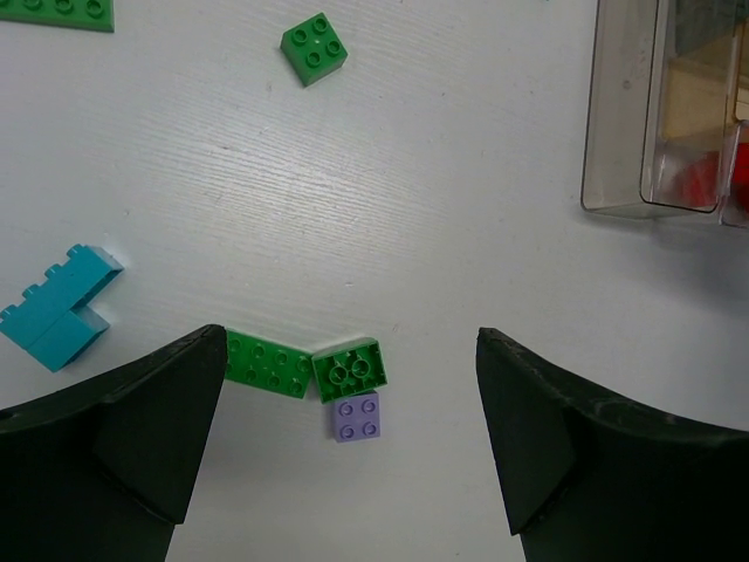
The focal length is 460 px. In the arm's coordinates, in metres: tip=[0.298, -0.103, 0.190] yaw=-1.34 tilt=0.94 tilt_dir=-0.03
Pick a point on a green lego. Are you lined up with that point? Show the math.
Green lego: pixel (313, 49)
Where the gripper would land if lowered vertically: (274, 311)
Offset right in the picture ≈ 0.020 m
Offset up in the picture ≈ 0.172 m
Picture right, in the arm's axes = (cos(yaw), sin(yaw)) = (cos(-1.34), sin(-1.34)) = (0.229, -0.973)
Picture up, in the arm's axes = (-sin(yaw), cos(yaw)) = (0.973, 0.229)
Move = offset right * picture right + offset up * picture up = 0.020 * (0.229, -0.973) + 0.172 * (0.973, 0.229) = (0.172, 0.020) m
Target = tip + move = (0.298, -0.103) + (0.172, 0.020) = (0.470, -0.083) m
Length of the move = sqrt(0.172^2 + 0.020^2) = 0.173 m
Lined up (within 0.02 m)? 0.173 >= 0.02, so no
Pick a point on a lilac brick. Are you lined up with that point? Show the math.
Lilac brick: pixel (355, 412)
Where the gripper would land if lowered vertically: (274, 311)
Offset right in the picture ≈ 0.052 m
Offset up in the picture ≈ -0.070 m
Picture right, in the arm's axes = (cos(yaw), sin(yaw)) = (cos(-1.34), sin(-1.34)) = (0.229, -0.973)
Picture up, in the arm's axes = (-sin(yaw), cos(yaw)) = (0.973, 0.229)
Move = offset right * picture right + offset up * picture up = 0.052 * (0.229, -0.973) + (-0.070) * (0.973, 0.229) = (-0.056, -0.067) m
Target = tip + move = (0.298, -0.103) + (-0.056, -0.067) = (0.242, -0.170) m
Length of the move = sqrt((-0.056)^2 + (-0.067)^2) = 0.087 m
Lined up (within 0.02 m)? 0.087 >= 0.02, so no
